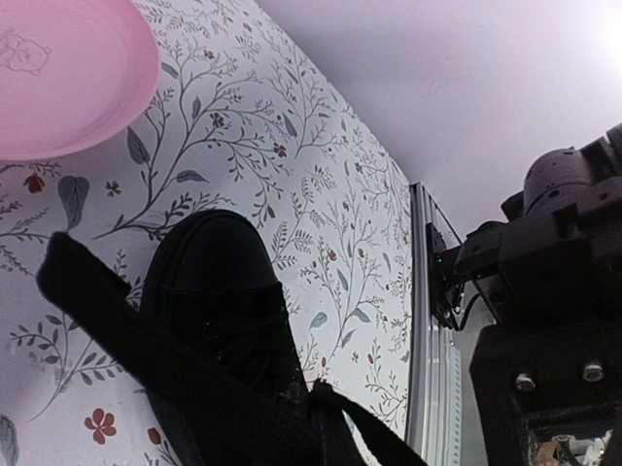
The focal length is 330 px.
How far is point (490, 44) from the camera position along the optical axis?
445mm

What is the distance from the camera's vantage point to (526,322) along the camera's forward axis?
8.7 cm

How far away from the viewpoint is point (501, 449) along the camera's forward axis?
2.68 inches

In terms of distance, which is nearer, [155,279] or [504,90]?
[155,279]

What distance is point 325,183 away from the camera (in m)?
0.364

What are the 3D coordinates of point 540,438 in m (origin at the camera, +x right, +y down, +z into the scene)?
(0.079, 0.071, 0.077)

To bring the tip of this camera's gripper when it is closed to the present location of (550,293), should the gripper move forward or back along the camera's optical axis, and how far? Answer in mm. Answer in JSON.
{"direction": "back", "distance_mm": 18}

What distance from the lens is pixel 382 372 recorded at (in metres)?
0.306

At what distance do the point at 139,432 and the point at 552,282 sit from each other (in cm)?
18.5

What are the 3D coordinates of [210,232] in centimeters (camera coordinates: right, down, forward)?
(-5.2, 0.2, 17.3)

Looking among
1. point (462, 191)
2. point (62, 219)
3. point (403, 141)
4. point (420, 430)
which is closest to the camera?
point (62, 219)

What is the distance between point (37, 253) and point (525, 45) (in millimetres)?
676

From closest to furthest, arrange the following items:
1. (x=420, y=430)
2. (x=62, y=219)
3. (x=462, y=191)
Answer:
(x=62, y=219)
(x=420, y=430)
(x=462, y=191)

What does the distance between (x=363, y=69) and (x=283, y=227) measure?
38.9cm

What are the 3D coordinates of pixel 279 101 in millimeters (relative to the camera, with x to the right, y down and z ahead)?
(-33, -146, 362)

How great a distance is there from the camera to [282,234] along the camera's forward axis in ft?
0.906

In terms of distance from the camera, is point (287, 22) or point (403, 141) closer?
point (287, 22)

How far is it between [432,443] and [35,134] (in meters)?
0.474

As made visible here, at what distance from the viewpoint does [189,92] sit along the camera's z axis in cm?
25.5

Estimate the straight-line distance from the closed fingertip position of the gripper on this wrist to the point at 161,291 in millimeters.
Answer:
91

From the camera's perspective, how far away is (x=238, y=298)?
0.541 ft

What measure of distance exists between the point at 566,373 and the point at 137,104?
242 millimetres

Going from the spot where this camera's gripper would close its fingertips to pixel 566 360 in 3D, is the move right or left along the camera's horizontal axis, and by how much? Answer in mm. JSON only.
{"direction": "right", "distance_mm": 70}

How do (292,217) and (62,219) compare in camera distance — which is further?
(292,217)

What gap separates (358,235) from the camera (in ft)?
1.227

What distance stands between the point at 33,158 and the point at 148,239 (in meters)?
0.084

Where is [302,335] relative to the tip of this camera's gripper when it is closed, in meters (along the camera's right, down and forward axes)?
(-0.004, 0.031, 0.154)
